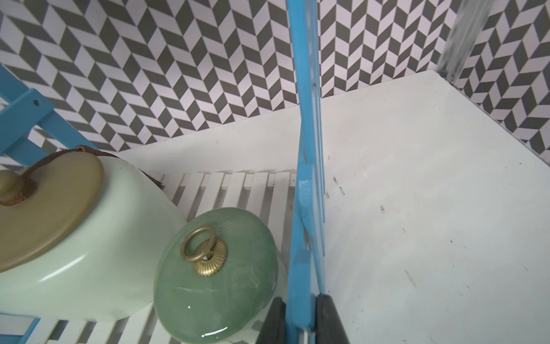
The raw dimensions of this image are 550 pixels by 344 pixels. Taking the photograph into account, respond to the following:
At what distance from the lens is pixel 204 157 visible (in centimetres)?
37.0

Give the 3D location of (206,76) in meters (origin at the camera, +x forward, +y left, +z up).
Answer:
(0.357, 0.110, 0.144)

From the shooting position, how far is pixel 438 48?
15.39 inches

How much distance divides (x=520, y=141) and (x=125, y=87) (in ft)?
2.09

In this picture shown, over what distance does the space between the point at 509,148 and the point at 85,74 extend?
2.039 ft

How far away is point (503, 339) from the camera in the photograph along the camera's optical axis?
17.3 cm

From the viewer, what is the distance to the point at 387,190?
0.905 ft

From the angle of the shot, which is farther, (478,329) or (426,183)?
(426,183)

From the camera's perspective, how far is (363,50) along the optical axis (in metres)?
0.37

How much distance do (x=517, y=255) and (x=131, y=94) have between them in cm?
54.8

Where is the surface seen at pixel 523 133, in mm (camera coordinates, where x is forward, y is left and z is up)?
(323, -397, 57)

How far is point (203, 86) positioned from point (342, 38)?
0.24 meters

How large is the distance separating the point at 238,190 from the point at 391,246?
0.21 meters

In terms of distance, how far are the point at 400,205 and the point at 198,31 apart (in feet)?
1.16

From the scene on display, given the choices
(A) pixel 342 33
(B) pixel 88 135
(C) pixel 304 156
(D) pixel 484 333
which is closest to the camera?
(C) pixel 304 156

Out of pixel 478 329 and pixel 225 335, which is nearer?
pixel 225 335

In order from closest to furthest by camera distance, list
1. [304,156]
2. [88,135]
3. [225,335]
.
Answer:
1. [304,156]
2. [225,335]
3. [88,135]

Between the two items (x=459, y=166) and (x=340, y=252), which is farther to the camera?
(x=459, y=166)

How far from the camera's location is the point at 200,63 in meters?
0.34

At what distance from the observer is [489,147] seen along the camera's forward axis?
0.30 metres

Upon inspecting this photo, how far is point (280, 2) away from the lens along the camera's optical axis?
0.31 m

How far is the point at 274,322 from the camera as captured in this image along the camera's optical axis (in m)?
0.07

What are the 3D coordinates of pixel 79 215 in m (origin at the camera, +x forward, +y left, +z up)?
(0.150, 0.135, -0.028)
